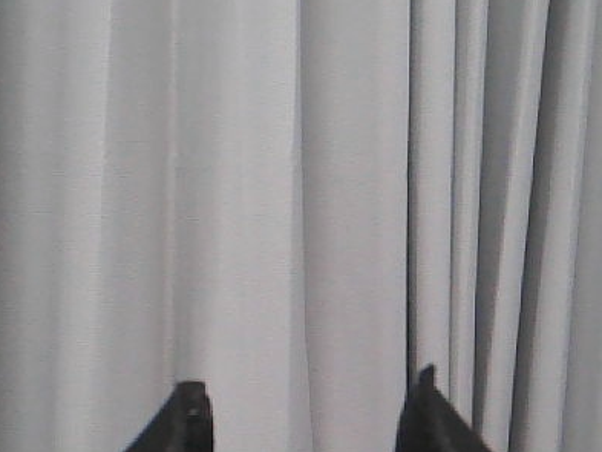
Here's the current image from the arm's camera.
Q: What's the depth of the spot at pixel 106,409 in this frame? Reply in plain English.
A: I'd estimate 58.3 cm.
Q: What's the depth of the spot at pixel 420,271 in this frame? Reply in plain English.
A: I'd estimate 71.3 cm.
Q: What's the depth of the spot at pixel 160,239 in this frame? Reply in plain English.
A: I'd estimate 62.9 cm.
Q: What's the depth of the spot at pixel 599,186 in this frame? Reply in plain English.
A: I'd estimate 81.2 cm.
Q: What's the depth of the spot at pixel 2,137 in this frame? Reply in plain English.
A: I'd estimate 57.7 cm.
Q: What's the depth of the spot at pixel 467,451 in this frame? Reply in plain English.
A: I'd estimate 9.3 cm.
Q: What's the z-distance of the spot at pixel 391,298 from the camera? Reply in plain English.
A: It's roughly 71.3 cm from the lens.
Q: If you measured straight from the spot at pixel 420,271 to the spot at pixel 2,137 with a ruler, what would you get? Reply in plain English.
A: Approximately 38.1 cm.
